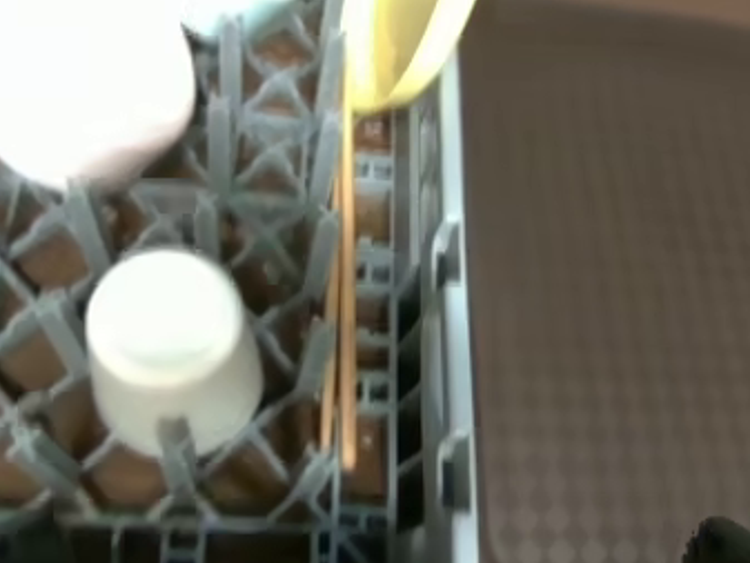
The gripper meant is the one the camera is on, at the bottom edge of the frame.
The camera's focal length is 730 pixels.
[request] how far is the cup seen at (174,352) off the gripper centerline, left or right in cm? Format: JSON Count right as positive.
[reply] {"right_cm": -7.4}
[request] The cup seen at (174,352): how far in front of the fingers, along the direction the hand points in cm? Format: JSON
[reply] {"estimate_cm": 15.6}
